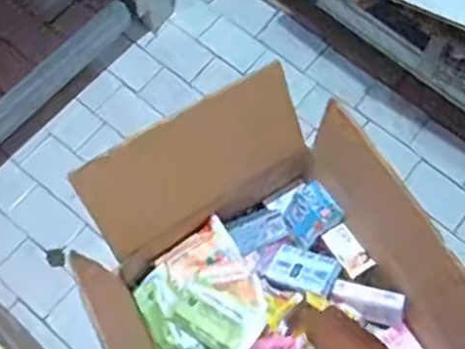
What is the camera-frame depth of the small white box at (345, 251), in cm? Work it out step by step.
Opposite edges: (330, 229), (364, 273)
True size across the view ≈ 6.7 cm
Size in pixels = sqrt((364 - 330)^2 + (273 - 229)^2) = 56 px
Focal length ≈ 670 px
Distance from the camera = focal length * true size / size in pixels = 670 * 6.7 / 56 = 80.2 cm
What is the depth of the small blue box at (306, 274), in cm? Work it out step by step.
Opposite edges: (268, 261), (335, 282)
True size across the view ≈ 8.4 cm
Size in pixels = sqrt((335 - 268)^2 + (282 - 261)^2) = 70 px
Distance from the camera = focal length * true size / size in pixels = 670 * 8.4 / 70 = 80.4 cm
